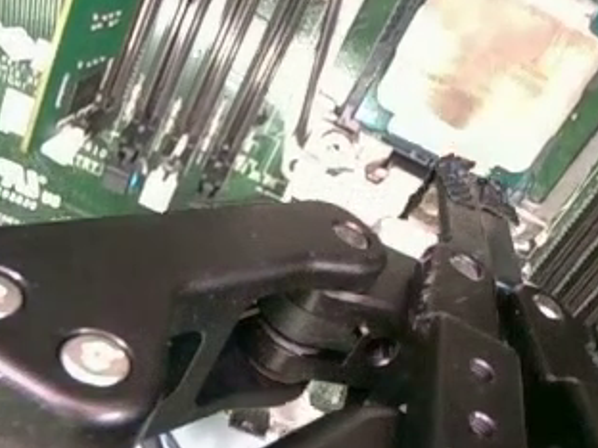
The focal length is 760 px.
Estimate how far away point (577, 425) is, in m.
0.095
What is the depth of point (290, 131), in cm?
19.1
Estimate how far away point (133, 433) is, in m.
0.068
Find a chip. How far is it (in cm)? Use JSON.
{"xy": [495, 52], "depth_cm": 17.3}
